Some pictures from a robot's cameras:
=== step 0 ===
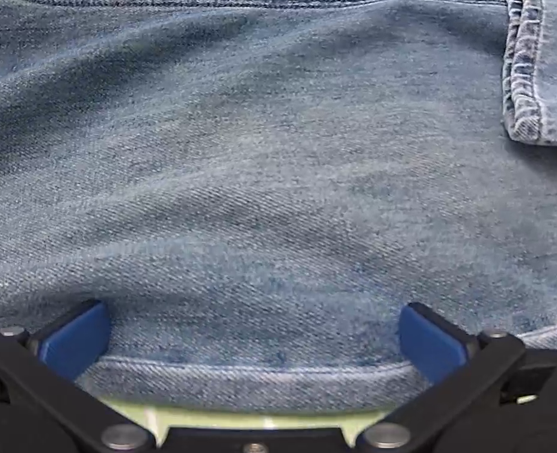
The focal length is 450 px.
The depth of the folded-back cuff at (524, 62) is 18 centimetres.
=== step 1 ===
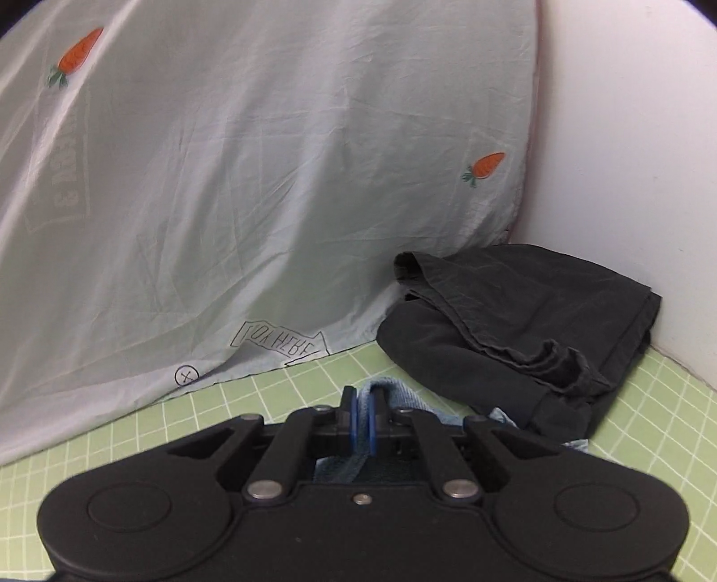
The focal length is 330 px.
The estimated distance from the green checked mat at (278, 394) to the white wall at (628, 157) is 48 centimetres.
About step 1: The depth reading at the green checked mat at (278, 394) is 31 centimetres.
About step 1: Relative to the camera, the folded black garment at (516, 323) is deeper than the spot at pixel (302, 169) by 4 centimetres.
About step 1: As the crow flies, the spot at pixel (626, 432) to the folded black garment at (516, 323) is 17 centimetres.
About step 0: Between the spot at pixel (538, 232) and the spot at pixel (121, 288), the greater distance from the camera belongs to the spot at pixel (538, 232).
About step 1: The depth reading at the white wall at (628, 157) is 28 centimetres.
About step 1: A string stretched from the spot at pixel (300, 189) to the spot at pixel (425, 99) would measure 15 centimetres.
